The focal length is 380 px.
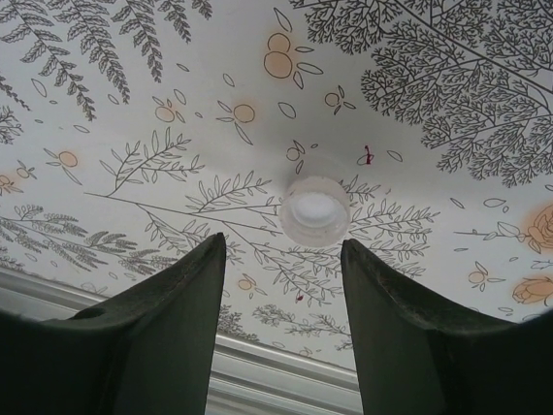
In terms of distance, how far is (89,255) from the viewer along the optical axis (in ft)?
0.699

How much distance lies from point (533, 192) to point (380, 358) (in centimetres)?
11.7

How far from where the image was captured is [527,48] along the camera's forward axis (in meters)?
0.127

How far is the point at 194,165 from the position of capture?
17.2cm

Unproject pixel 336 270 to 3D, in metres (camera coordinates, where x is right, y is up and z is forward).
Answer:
(0.031, -0.032, 0.195)

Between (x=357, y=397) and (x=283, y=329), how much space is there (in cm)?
8.0

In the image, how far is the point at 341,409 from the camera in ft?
0.870

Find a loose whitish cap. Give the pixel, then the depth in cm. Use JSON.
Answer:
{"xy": [314, 210], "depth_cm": 17.2}

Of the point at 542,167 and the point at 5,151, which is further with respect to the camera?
the point at 5,151

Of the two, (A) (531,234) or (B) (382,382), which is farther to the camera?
(A) (531,234)

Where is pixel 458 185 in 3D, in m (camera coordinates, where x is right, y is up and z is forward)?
(0.078, 0.009, 0.160)

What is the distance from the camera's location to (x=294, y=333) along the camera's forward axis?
226mm

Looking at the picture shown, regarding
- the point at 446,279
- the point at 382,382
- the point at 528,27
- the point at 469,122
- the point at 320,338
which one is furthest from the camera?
the point at 320,338

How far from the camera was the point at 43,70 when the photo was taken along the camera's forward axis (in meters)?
0.157

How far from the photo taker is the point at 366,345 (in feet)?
0.332

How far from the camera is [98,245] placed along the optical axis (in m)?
0.208

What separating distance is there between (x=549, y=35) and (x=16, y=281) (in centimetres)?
29.3

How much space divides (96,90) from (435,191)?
0.490 feet
